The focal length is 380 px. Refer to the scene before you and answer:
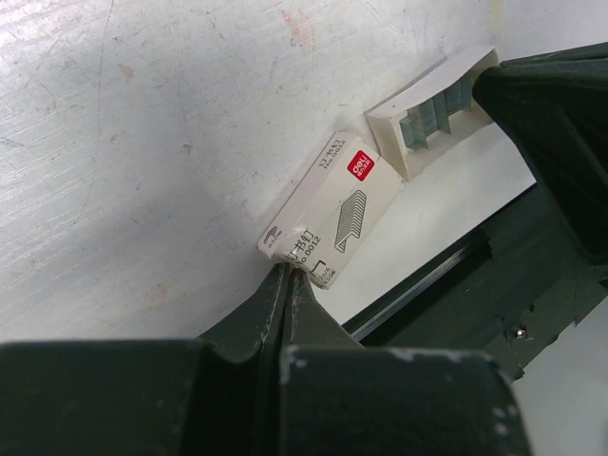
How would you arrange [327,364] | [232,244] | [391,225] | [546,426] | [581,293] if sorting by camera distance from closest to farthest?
1. [327,364]
2. [232,244]
3. [391,225]
4. [581,293]
5. [546,426]

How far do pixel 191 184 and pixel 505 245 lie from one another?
19.1cm

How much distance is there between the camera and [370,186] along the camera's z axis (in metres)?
0.14

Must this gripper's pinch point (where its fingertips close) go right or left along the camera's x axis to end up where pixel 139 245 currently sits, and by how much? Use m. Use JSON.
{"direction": "left", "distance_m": 0.048}

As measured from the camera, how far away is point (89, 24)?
0.10 m

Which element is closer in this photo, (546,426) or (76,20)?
(76,20)

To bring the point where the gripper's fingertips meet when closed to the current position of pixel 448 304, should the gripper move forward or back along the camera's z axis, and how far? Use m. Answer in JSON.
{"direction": "forward", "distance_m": 0.067}

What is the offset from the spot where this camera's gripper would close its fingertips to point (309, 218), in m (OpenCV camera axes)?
(0.007, -0.022, -0.019)

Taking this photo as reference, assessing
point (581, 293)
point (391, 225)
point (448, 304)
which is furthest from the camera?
point (581, 293)

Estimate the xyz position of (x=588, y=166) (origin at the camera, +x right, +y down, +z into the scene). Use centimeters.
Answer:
(9.0, -2.1, 11.6)

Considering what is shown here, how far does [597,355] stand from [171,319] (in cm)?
37.7

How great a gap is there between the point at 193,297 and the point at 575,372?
350 millimetres

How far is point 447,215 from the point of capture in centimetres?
18.7

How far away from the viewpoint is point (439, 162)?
0.17 m

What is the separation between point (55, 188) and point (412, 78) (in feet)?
0.43

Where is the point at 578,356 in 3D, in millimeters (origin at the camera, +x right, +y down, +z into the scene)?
(239, 108, 320)

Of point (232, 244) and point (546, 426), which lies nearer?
point (232, 244)

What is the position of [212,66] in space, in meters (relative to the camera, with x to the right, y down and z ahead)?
(-0.027, -0.051, 0.113)

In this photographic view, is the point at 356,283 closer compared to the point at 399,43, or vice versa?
the point at 399,43

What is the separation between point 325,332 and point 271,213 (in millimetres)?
67

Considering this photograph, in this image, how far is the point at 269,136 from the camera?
0.13 meters

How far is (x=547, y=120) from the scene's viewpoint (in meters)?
0.12

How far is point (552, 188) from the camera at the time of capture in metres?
0.13

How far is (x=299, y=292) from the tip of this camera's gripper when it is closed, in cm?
3.9

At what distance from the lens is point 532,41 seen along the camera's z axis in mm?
173

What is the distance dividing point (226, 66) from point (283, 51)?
2.0 centimetres

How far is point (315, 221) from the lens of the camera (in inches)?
5.16
